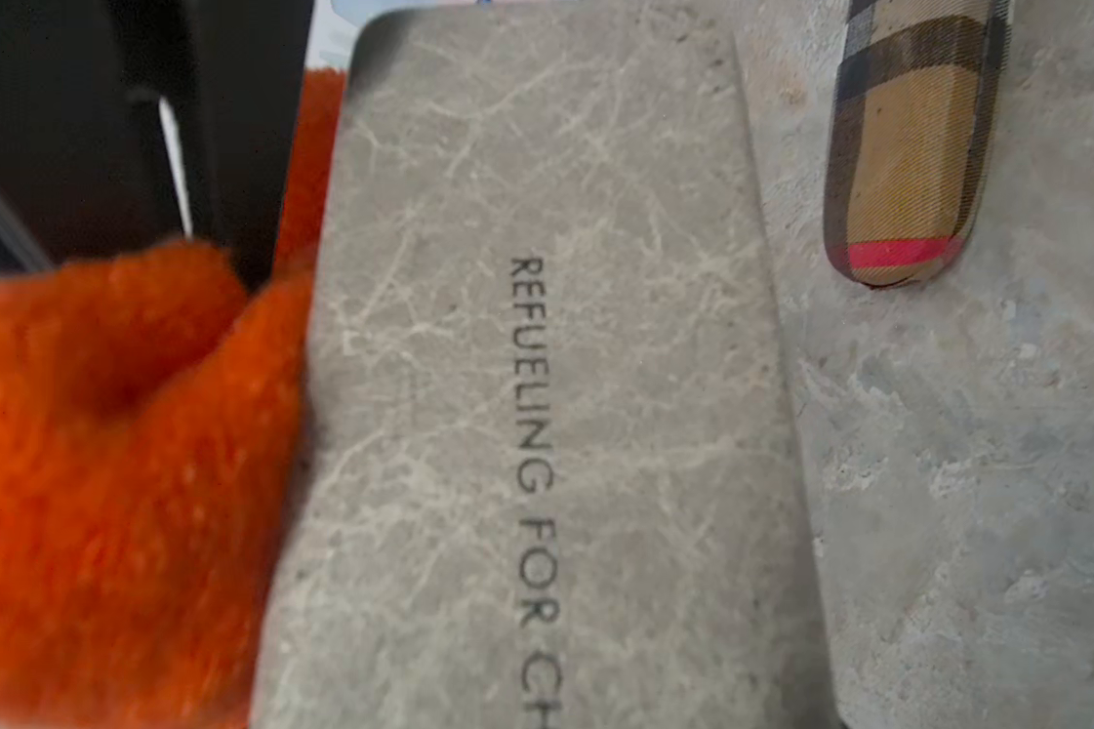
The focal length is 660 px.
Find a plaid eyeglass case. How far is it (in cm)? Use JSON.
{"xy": [928, 18], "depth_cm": 24.3}
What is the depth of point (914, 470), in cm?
26.6
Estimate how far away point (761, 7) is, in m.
0.39
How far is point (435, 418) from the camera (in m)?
0.09
